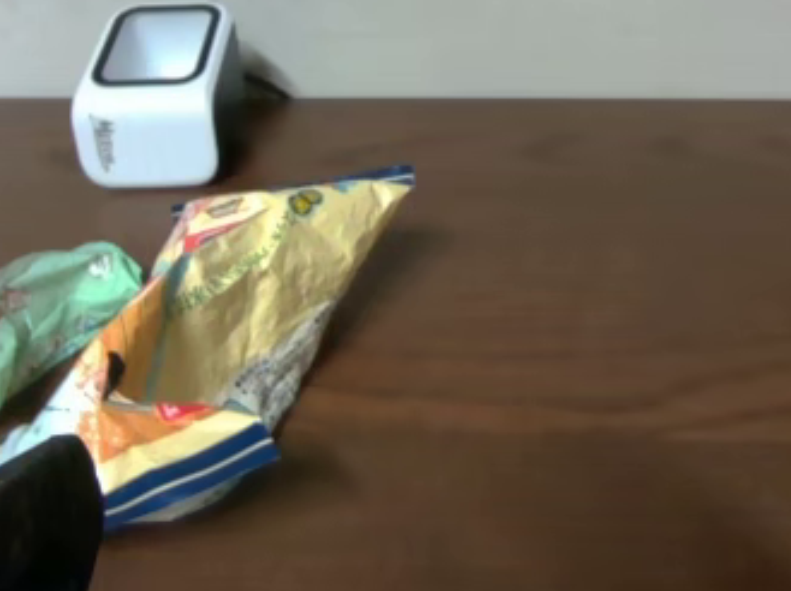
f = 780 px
1. What's the along-axis gap between the gripper tips and the snack bag at x=212, y=368? No need to be exact.
0.20 m.
2. How far are the tips of the gripper jaws from the teal packet? No need to be exact.
0.31 m.
3. For the next grasp on the snack bag at x=212, y=368, shift left or shift right?
Left.
